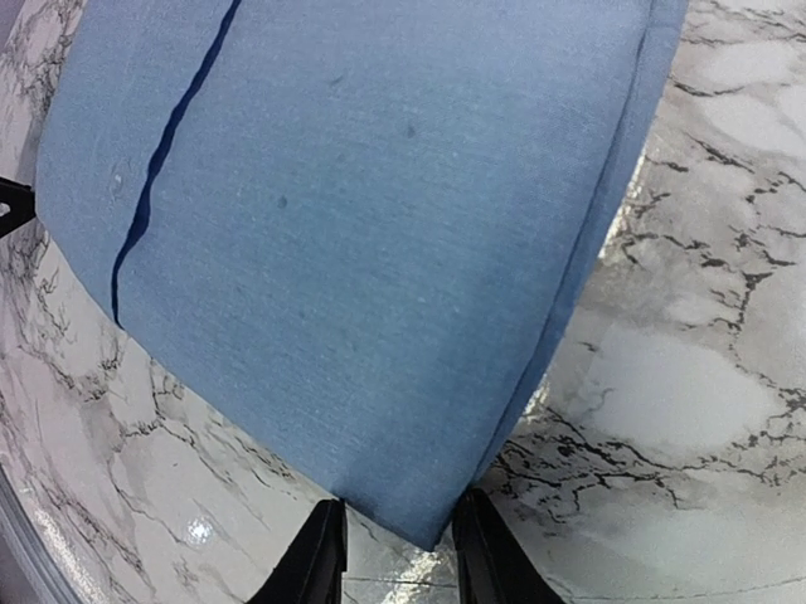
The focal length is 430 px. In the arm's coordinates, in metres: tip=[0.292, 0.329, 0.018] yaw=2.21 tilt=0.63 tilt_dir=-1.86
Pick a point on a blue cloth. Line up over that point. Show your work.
Blue cloth: pixel (391, 185)
Spot straight below the gripper: (397, 518)
Offset right in the image ≈ 0.002 m
Offset up in the image ≈ 0.075 m
Image right, in the arm's axes = (cos(yaw), sin(yaw)) = (cos(2.21), sin(2.21)) = (-0.597, 0.803)
Image up, in the arm's axes = (-sin(yaw), cos(yaw)) = (-0.803, -0.597)
Move = offset right × image right + offset up × image up = 0.002 × (-0.597, 0.803) + 0.075 × (-0.803, -0.597) = (-0.061, -0.043) m
New position = tip + move = (0.292, 0.329) + (-0.061, -0.043) = (0.231, 0.286) m
Distance to move = √((-0.061)² + (-0.043)²) = 0.075 m
Lined up before moving (within 0.02 m)? 0.075 ≥ 0.02, so no
